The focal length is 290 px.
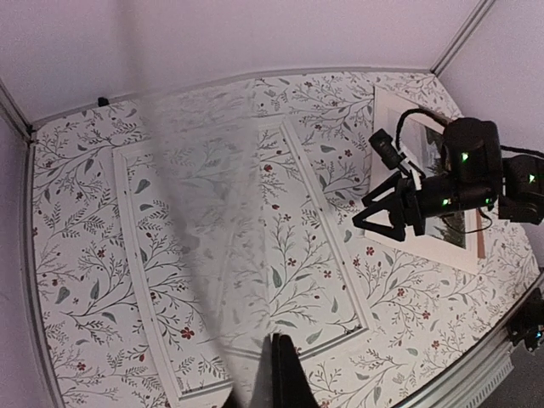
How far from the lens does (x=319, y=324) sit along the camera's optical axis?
41.7 cm

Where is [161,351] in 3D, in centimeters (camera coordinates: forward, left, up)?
(35.9, 15.6, -21.9)

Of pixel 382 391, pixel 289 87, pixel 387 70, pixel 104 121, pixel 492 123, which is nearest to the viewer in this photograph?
pixel 492 123

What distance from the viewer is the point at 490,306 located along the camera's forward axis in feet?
1.58

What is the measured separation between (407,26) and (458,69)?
0.28 metres

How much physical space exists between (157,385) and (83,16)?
0.59 m

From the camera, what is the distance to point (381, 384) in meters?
0.39

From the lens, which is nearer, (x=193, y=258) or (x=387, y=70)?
(x=193, y=258)

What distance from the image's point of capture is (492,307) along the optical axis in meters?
0.48

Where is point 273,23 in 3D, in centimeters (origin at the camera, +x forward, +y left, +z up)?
(51.1, -0.8, 35.6)

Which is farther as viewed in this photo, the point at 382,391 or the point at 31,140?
the point at 31,140

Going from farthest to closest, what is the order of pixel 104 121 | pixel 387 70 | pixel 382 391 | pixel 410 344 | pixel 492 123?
1. pixel 387 70
2. pixel 104 121
3. pixel 410 344
4. pixel 382 391
5. pixel 492 123

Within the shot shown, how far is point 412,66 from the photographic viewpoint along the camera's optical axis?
766 mm

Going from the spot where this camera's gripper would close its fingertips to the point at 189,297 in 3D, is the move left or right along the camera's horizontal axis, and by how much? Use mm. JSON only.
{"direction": "left", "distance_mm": 118}

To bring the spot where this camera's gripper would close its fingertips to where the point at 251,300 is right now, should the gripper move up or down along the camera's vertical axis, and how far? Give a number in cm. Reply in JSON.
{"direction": "down", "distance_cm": 9.8}

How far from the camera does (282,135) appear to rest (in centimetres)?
54.8

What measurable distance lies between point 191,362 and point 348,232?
0.33 m

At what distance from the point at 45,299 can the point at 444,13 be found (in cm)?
109.6

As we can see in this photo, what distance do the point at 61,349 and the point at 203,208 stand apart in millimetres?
330

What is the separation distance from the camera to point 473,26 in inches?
24.20

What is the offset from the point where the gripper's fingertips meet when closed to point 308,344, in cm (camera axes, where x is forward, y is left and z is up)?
(30.8, -5.9, -16.9)

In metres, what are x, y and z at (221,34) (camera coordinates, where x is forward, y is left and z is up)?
(0.497, 0.093, 0.322)

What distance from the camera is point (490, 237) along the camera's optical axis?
555 millimetres

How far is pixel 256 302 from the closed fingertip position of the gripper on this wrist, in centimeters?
33.6

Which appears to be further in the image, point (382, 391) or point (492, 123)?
point (382, 391)

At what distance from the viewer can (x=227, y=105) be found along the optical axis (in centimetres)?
55.0

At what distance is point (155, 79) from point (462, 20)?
0.86m
